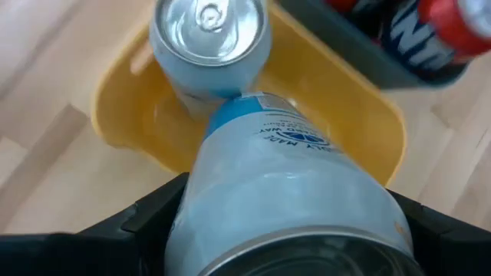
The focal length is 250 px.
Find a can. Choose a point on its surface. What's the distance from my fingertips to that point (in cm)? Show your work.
Where the fingertips would meet: pixel (270, 183), depth ≈ 11.0 cm
Can: pixel (210, 34), depth ≈ 12.0 cm
Forward = object depth − fingertip depth = 12.0 − 11.0 = 1.0 cm
Right of the fingertips ≈ -2.8 cm
Down from the fingertips ≈ -7.0 cm
Straight-line distance = √(forward² + right² + down²) = √(1.0² + (-2.8)² + (-7.0)²) = 7.6 cm
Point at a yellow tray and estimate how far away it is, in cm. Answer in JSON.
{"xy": [142, 122], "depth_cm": 22.3}
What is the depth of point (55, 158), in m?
0.22
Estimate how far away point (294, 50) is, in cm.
19.8
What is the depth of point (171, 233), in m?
0.07
